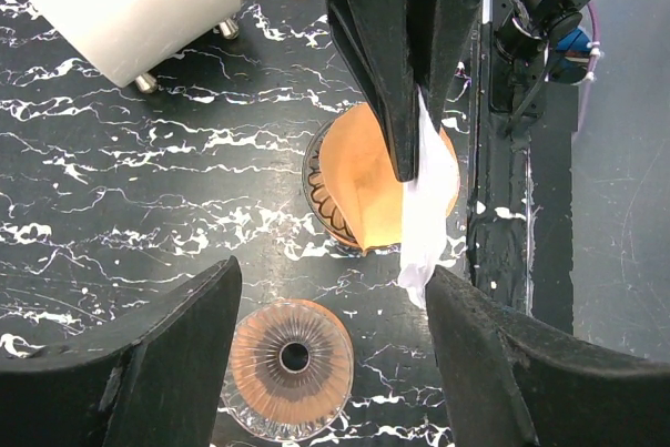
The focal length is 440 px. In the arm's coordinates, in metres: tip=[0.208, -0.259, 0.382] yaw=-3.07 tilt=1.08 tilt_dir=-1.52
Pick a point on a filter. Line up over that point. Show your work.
Filter: pixel (291, 366)
Spot straight below the gripper: (322, 301)
Gap right in the image ≈ -0.027 m
Gap up in the image ≈ -0.057 m
Image right, in the arm's axes = (cos(yaw), sin(yaw)) = (cos(-3.07), sin(-3.07)) = (-0.997, -0.072)
Image up, in the arm's axes = (-sin(yaw), cos(yaw)) = (0.072, -0.997)
Move = gap right × image right + gap up × image up = -0.027 × (-0.997, -0.072) + (-0.057) × (0.072, -0.997) = (0.023, 0.059) m
Goal = tip + move = (0.208, -0.259) + (0.023, 0.059) = (0.231, -0.200) m
Distance to move = √(0.023² + 0.059²) = 0.063 m
Lined up before moving (within 0.02 m)? 0.063 ≥ 0.02, so no
